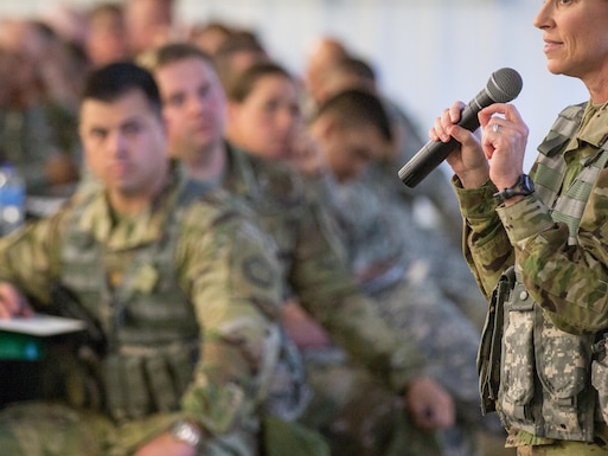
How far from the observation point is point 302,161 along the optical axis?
34.6ft

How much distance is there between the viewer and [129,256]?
8.16 meters

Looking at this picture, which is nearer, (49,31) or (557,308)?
(557,308)

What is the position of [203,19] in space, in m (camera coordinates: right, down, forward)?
(-0.76, -1.57, 26.26)

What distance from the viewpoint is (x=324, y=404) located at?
30.1 ft

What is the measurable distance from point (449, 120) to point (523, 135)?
0.48 ft

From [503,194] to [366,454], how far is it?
3985mm

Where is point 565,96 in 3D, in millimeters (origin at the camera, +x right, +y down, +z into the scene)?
(1912, -960, 25480)

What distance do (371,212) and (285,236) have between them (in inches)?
81.0

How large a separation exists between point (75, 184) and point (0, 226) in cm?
345

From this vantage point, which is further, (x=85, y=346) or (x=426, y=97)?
(x=426, y=97)

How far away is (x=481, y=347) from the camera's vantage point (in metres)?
5.54

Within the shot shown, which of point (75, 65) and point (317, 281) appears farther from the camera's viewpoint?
point (75, 65)

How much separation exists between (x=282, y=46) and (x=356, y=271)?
15.7m

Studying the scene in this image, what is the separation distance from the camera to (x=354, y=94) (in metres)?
11.4

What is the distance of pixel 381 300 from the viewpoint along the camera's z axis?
10867 millimetres

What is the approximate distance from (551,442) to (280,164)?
4439 mm

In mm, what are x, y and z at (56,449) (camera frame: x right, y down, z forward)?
(-566, 507, 7947)

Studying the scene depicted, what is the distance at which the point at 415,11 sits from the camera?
26.3 m

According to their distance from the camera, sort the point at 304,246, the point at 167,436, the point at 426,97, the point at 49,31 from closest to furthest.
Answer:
the point at 167,436 → the point at 304,246 → the point at 49,31 → the point at 426,97

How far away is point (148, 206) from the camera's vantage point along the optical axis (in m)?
8.24

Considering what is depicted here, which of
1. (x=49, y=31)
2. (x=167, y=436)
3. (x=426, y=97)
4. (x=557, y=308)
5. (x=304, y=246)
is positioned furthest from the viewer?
(x=426, y=97)

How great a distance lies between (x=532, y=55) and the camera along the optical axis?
2587 cm
